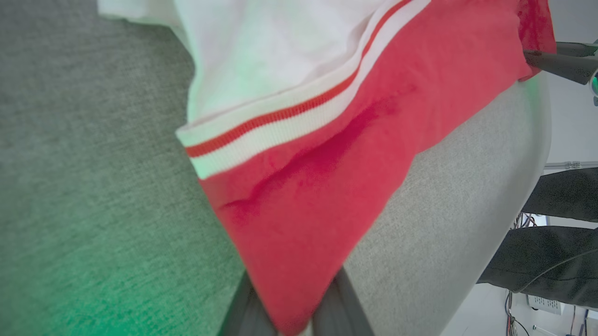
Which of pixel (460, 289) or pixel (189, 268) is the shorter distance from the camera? Pixel (189, 268) is closer.
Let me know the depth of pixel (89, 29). The camera is 8.3 cm from pixel (89, 29).
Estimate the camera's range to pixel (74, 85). Maybe 8.0 cm.
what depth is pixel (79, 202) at Approximately 7.9 cm.
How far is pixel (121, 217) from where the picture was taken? I'd say 8.4 cm.
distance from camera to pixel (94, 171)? 8.1 cm, roughly.
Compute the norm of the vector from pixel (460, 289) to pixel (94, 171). It comes to 26.6 cm.
